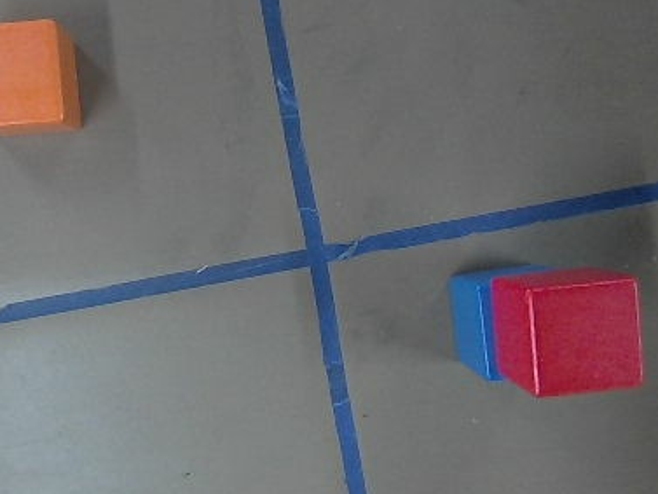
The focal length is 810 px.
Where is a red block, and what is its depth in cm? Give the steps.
Location: (568, 325)
Opposite edges: (497, 337), (639, 326)
Span in pixels = √((639 − 497)² + (337 − 326)²) = 142 px
Actual span ≈ 6.0 cm
Distance = focal length × actual span ÷ span in pixels = 810 × 6.0 ÷ 142 = 34.2 cm
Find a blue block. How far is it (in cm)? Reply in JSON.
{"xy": [472, 290], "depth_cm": 40.4}
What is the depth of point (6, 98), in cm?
38.7
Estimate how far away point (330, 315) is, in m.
0.445
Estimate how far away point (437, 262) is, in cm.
44.1
